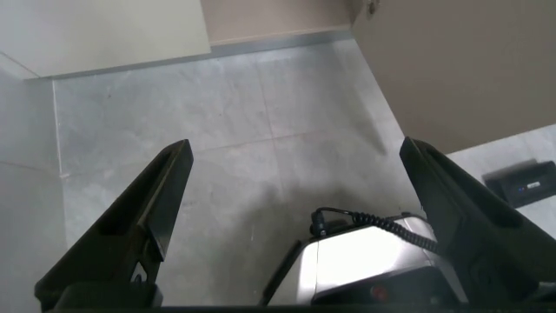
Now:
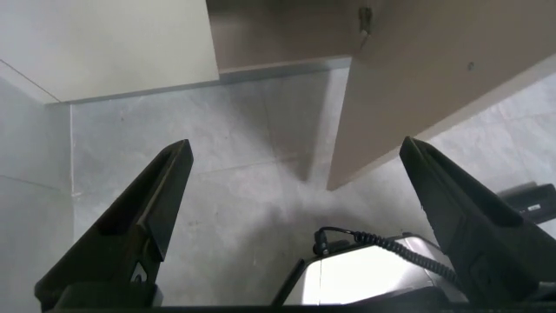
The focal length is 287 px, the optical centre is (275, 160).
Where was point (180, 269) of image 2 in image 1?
[175, 250]
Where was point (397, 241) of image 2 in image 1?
[396, 221]
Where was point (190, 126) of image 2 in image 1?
[182, 103]
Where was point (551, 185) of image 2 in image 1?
[551, 162]
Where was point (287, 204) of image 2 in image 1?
[283, 183]
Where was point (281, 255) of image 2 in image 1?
[277, 234]
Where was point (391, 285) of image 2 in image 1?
[388, 266]
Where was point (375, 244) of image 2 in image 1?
[374, 225]
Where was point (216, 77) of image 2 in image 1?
[208, 50]
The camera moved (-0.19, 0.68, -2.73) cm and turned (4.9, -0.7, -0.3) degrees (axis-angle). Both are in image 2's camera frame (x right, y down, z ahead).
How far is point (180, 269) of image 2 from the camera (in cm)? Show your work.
Match in image 1: (175, 250)
Lens distortion: small
With the camera's turn undone = (175, 250) rotated by (-4.9, 0.7, 0.3) degrees = (175, 277)
Parallax in y = 277 - 269 = 8 px, too small to triangulate
Depth by eye ≈ 75.0 cm
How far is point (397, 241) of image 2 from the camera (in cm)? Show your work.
Match in image 1: (396, 221)
Lens distortion: small
With the camera's turn undone = (396, 221) rotated by (-4.9, 0.7, 0.3) degrees = (403, 248)
Parallax in y = 248 - 241 = 7 px, too small to triangulate
Depth by eye ≈ 55.9 cm
